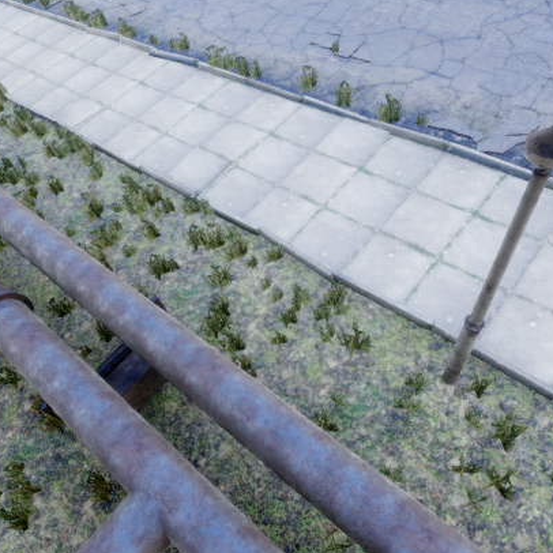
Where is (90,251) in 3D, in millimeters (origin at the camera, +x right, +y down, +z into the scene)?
(-3187, -394, 7447)

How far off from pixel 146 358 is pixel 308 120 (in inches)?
229

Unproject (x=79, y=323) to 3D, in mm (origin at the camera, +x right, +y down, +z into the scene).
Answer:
(-3018, 747, 6549)

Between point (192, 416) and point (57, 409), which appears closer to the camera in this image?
point (57, 409)

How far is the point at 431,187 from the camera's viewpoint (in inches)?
279

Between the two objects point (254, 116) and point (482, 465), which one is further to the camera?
point (254, 116)

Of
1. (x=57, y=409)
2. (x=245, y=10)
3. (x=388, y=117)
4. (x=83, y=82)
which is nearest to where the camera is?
(x=57, y=409)

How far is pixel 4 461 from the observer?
538 centimetres

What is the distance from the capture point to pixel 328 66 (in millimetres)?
9585

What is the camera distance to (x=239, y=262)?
679cm

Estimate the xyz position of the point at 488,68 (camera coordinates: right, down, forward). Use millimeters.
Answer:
(3918, -3788, 8640)

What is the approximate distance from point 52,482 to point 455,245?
6.23 metres

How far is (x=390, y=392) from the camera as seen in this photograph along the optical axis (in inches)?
204

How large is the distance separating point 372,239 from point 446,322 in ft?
5.56

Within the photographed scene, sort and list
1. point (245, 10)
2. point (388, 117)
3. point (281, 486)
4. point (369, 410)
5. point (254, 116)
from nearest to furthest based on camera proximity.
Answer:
point (281, 486), point (369, 410), point (388, 117), point (254, 116), point (245, 10)

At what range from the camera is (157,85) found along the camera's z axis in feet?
33.8

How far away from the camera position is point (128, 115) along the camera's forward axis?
9.76m

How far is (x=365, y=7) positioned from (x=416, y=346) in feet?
28.8

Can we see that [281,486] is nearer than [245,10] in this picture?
Yes

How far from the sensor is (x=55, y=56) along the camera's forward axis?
12020mm

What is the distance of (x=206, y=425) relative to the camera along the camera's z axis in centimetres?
527

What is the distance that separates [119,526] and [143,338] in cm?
187

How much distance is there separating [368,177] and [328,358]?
132 inches
